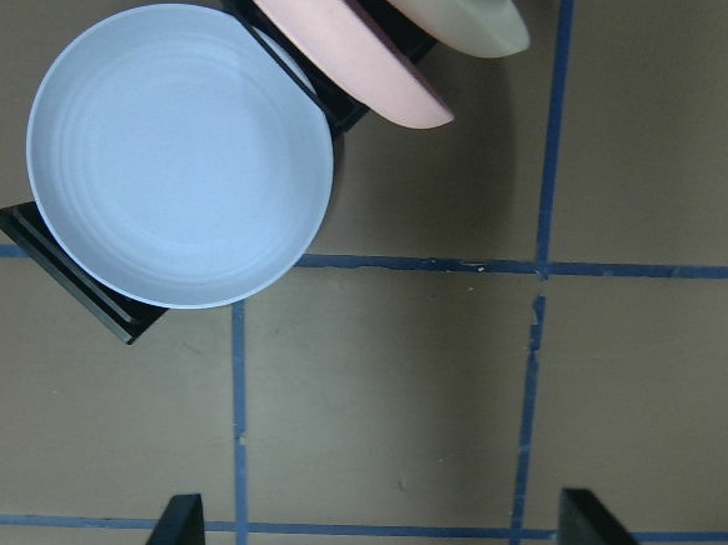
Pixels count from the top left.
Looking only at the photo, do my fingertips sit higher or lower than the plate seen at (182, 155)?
Lower.
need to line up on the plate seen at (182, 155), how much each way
Left by 124 millimetres; up by 131 millimetres.
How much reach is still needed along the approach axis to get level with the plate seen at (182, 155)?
About 281 millimetres.
